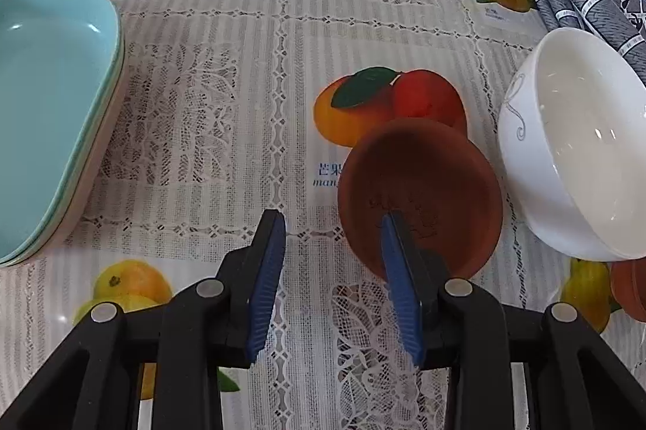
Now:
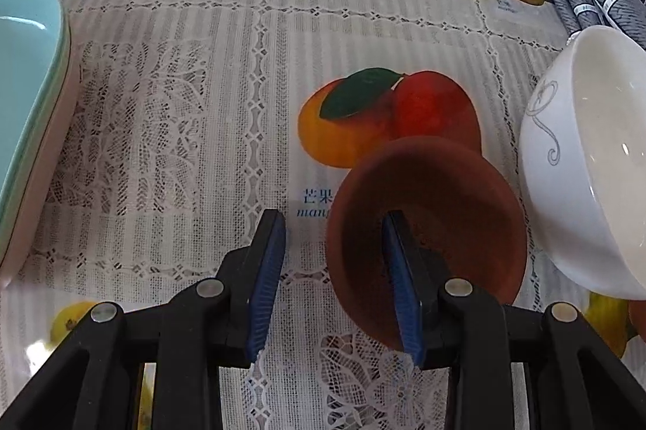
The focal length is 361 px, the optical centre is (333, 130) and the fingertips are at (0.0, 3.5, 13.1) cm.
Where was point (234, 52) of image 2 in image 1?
[259, 53]
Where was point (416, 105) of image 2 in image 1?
[411, 97]
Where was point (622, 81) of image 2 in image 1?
[589, 74]
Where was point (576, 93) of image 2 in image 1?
[542, 83]
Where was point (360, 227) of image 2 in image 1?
[365, 196]
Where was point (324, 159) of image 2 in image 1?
[335, 140]
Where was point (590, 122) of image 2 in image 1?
[563, 111]
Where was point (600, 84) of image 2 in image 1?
[570, 78]
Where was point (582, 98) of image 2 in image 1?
[552, 90]
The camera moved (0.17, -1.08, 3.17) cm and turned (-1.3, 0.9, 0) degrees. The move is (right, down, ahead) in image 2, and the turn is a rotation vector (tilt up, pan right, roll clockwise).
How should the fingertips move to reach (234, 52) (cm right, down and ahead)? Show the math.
Match in image 1: (259, 53)
Lens distortion: too large to triangulate
Depth by eye ≈ 15.2 cm
Right of the camera ≈ -4.4 cm
Down from the camera ≈ -3.5 cm
Offset = (right, down, depth) − fingertips = (-4.4, -3.5, 15.2) − (0.0, 3.5, 13.1) = (-4.4, -7.0, 2.1) cm
If I closed now, would that point be between the fingertips? no
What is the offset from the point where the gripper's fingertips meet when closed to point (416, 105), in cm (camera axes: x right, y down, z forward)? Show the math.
Match in image 1: (411, 97)
Lens distortion: small
With the camera's turn undone = (411, 97) rotated by (1.3, -0.9, 0) degrees = (405, 89)
Disparity in y = 89 − 105 = -16 px
Pixels from centre = 89 − 130 = -41 px
Depth = (focal length × move down − pixels from centre × move ahead) ÷ disparity = (361 × (-1.08) − (-41) × 3.17) ÷ (-16) = (-389.88 − (-129.97)) ÷ (-16) = -259.91 ÷ (-16) = 16.2 cm
Right of the camera = (x − centre x) × depth ÷ focal length = (416 − 333) × 16.2 ÷ 361 = 3.7 cm
Down from the camera = (y − centre y) × depth ÷ focal length = (105 − 130) × 16.2 ÷ 361 = -1.1 cm
Offset = (right, down, depth) − fingertips = (3.7, -1.1, 16.2) − (0.0, 3.5, 13.1) = (3.7, -4.6, 3.1) cm
If I closed now, would that point be between the fingertips? no
